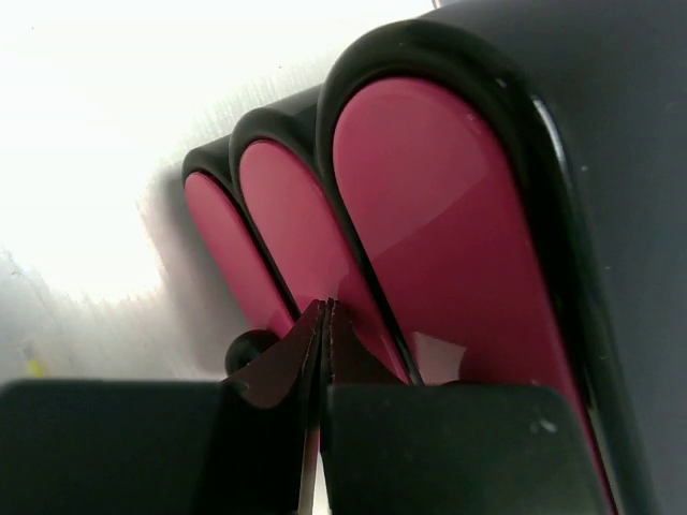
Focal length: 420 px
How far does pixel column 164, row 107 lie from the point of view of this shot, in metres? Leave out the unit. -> 0.206
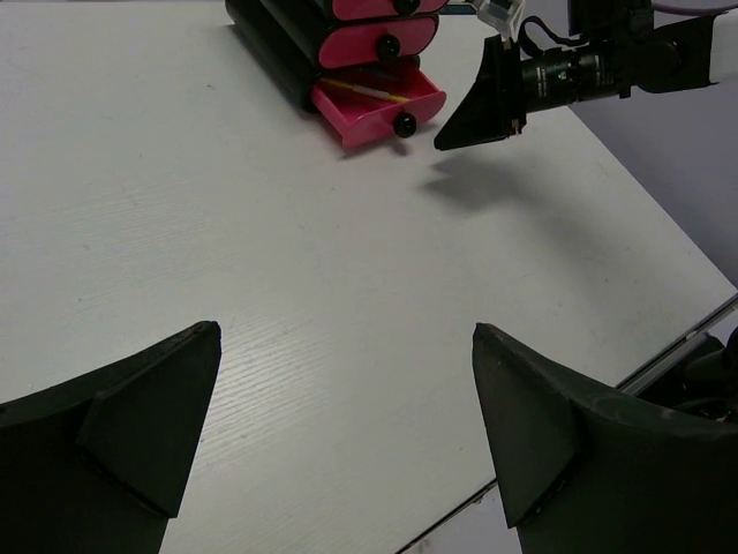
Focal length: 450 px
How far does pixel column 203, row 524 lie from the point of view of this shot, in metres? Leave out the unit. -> 0.323
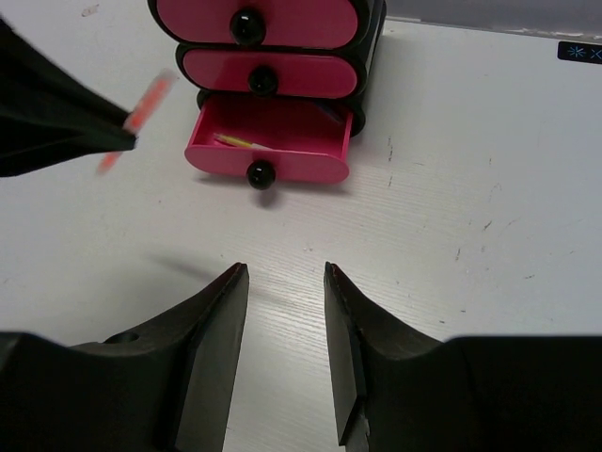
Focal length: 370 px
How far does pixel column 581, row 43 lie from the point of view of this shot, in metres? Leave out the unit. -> 0.458
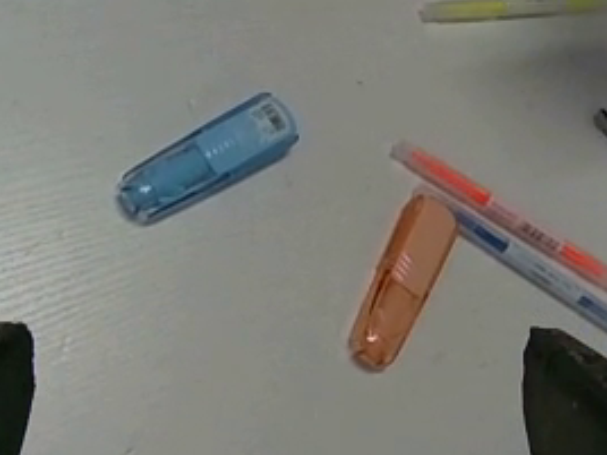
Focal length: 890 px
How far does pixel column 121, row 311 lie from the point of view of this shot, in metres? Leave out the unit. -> 0.338
